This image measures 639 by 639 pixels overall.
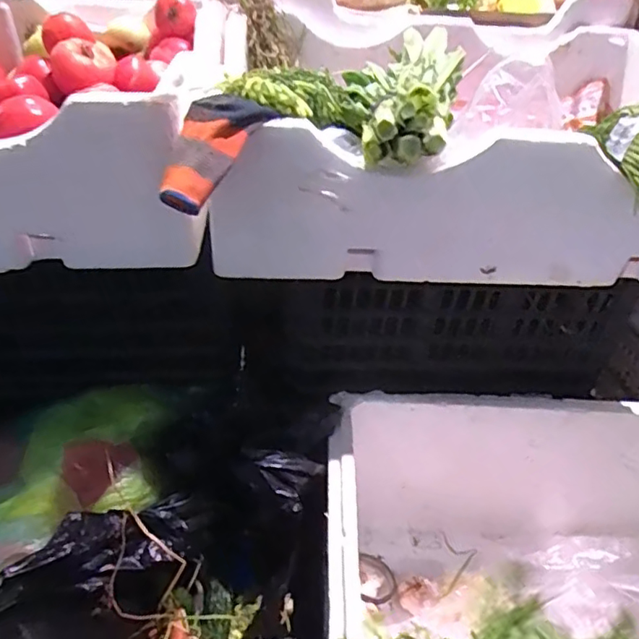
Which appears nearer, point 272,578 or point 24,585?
point 24,585

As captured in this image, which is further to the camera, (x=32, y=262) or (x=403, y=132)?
(x=32, y=262)

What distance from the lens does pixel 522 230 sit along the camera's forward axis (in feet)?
1.742

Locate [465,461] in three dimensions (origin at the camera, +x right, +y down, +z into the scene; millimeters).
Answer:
(217, 210, 818)

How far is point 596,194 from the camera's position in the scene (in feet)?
1.665

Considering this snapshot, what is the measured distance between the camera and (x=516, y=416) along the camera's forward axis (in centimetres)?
76.3

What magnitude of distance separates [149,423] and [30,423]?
165mm

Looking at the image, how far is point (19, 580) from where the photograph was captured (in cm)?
49.8

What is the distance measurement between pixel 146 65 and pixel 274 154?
281 mm

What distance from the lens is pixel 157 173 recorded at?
0.452 metres

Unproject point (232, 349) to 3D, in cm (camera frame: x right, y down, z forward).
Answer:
(-12.7, 4.4, 80.5)

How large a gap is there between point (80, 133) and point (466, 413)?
0.576 meters

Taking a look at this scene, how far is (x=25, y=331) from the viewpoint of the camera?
0.750 meters

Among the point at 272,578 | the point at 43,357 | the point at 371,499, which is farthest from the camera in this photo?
the point at 371,499

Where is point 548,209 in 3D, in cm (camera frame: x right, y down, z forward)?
(21.3, -10.3, 51.6)

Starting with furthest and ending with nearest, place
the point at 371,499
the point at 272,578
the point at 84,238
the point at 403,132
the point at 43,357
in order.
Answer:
the point at 371,499
the point at 43,357
the point at 272,578
the point at 84,238
the point at 403,132

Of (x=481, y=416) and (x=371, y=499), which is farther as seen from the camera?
(x=371, y=499)

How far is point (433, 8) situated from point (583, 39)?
8.40 inches

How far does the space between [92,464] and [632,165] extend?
0.643 meters

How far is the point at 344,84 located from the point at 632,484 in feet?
2.234

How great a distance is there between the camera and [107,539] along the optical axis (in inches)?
22.53

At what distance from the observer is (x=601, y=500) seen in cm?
82.6

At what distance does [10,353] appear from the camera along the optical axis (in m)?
0.772
